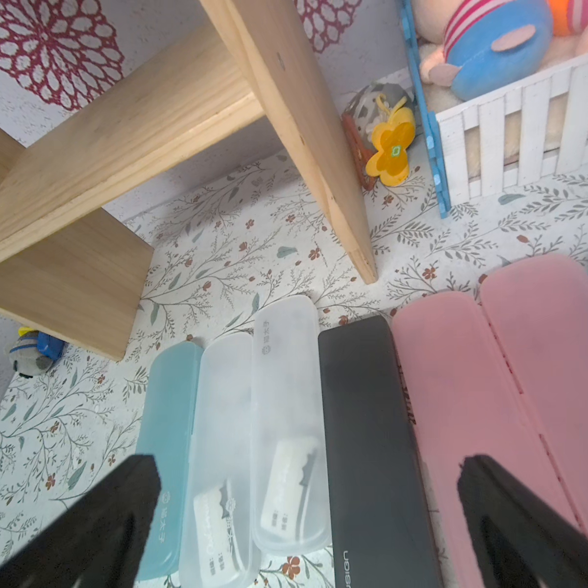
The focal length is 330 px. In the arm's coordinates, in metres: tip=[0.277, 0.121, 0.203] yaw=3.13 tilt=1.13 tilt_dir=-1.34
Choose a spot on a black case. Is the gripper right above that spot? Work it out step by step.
Black case: at (382, 535)
Where the gripper would land: (424, 511)
Offset right in the image ≈ -0.030 m
Offset up in the image ≈ -0.013 m
Image right, in the arm's axes = (cos(yaw), sin(yaw)) = (cos(3.13), sin(3.13)) = (-1.000, 0.012)
Image up, in the arm's axes = (-sin(yaw), cos(yaw)) = (-0.012, -1.000)
Move = offset right × image right + offset up × image up = -0.030 × (-1.000, 0.012) + (-0.013) × (-0.012, -1.000) = (0.030, 0.013) m
Goal = tip + move = (0.277, 0.121) + (0.030, 0.013) = (0.307, 0.134) m
Distance to move = √(0.030² + 0.013²) = 0.033 m
Lined up (within 0.02 m)? 0.033 ≥ 0.02, so no
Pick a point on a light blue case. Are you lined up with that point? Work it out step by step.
Light blue case: at (167, 419)
Where the gripper would land: (424, 511)
Offset right in the image ≈ -0.273 m
Offset up in the image ≈ 0.086 m
Image right, in the arm's axes = (cos(yaw), sin(yaw)) = (cos(3.13), sin(3.13)) = (-1.000, 0.012)
Image up, in the arm's axes = (-sin(yaw), cos(yaw)) = (-0.012, -1.000)
Move = offset right × image right + offset up × image up = -0.273 × (-1.000, 0.012) + 0.086 × (-0.012, -1.000) = (0.272, -0.089) m
Goal = tip + move = (0.277, 0.121) + (0.272, -0.089) = (0.549, 0.032) m
Distance to move = √(0.272² + (-0.089)²) = 0.286 m
Lined up (within 0.02 m)? 0.286 ≥ 0.02, so no
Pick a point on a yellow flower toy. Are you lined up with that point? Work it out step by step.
Yellow flower toy: at (392, 135)
Where the gripper would land: (424, 511)
Offset right in the image ≈ 0.034 m (as if seen from straight overhead; perspective puts the point's pixel left of the landing spot)
Offset up in the image ≈ 0.331 m
Image right, in the arm's axes = (cos(yaw), sin(yaw)) = (cos(3.13), sin(3.13)) = (-1.000, 0.012)
Image up, in the arm's axes = (-sin(yaw), cos(yaw)) = (-0.012, -1.000)
Move = offset right × image right + offset up × image up = 0.034 × (-1.000, 0.012) + 0.331 × (-0.012, -1.000) = (-0.038, -0.331) m
Goal = tip + move = (0.277, 0.121) + (-0.038, -0.331) = (0.239, -0.210) m
Distance to move = √((-0.038)² + (-0.331)²) = 0.333 m
Lined up (within 0.02 m)? 0.333 ≥ 0.02, so no
